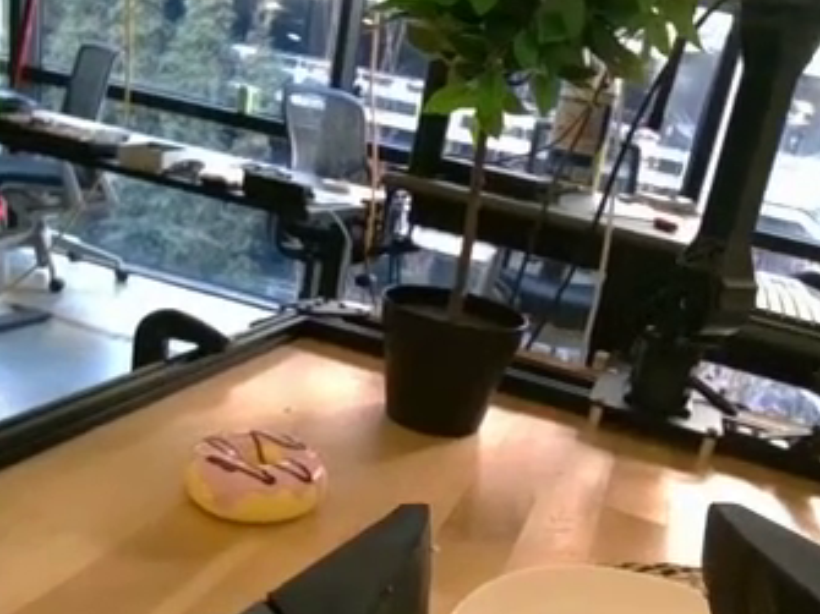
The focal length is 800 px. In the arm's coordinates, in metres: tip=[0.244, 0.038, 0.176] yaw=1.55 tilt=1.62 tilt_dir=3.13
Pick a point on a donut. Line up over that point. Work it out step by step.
Donut: pixel (258, 473)
Where the gripper would land: below the picture
Gap right in the picture ≈ -0.103 m
Gap up in the picture ≈ 0.306 m
Picture right, in the arm's axes = (cos(yaw), sin(yaw)) = (cos(1.55), sin(1.55)) = (0.021, 1.000)
Picture up, in the arm's axes = (-sin(yaw), cos(yaw)) = (-1.000, 0.021)
Move = gap right · picture right + gap up · picture up = -0.103 · (0.021, 1.000) + 0.306 · (-1.000, 0.021) = (-0.308, -0.097) m
New position = tip + move = (0.244, 0.038) + (-0.308, -0.097) = (-0.064, -0.059) m
Distance to move = √((-0.308)² + (-0.097)²) = 0.323 m
Already lined up (within 0.02 m)? 0.323 ≥ 0.02, so no
